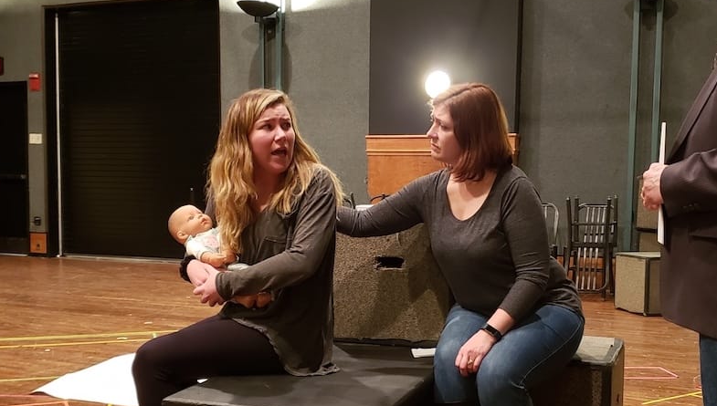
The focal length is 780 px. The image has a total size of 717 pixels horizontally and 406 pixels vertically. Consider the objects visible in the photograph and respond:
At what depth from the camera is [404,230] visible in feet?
8.23

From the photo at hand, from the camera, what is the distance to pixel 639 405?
3.32 m

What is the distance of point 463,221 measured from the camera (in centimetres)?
226

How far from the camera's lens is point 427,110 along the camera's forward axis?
6.78 m

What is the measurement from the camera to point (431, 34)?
6.78 m

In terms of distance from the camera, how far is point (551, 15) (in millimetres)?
6746

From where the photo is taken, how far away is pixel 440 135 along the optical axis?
2274 mm

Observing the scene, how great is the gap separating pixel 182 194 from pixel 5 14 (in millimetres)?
2966

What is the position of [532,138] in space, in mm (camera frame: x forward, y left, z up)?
(6867, -1539, 573)

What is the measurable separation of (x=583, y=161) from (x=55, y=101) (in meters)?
5.63

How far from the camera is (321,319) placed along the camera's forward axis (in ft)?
7.27

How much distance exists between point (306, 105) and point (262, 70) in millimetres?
554

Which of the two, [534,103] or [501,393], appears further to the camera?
[534,103]

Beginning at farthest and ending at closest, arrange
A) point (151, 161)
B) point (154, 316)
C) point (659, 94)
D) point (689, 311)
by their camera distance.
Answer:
1. point (151, 161)
2. point (659, 94)
3. point (154, 316)
4. point (689, 311)

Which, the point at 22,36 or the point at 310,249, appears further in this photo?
the point at 22,36

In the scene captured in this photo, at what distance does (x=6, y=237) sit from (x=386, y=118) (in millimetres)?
4714

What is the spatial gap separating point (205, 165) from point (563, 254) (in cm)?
353

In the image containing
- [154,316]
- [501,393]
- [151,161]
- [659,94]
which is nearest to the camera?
[501,393]

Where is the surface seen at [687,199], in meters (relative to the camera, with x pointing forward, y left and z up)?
(1.47, -0.62, 0.01)

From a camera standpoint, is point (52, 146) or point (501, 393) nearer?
point (501, 393)

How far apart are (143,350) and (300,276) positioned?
1.54 ft

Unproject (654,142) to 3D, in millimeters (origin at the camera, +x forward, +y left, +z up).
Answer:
(6481, -2467, 503)

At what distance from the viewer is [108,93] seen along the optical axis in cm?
837
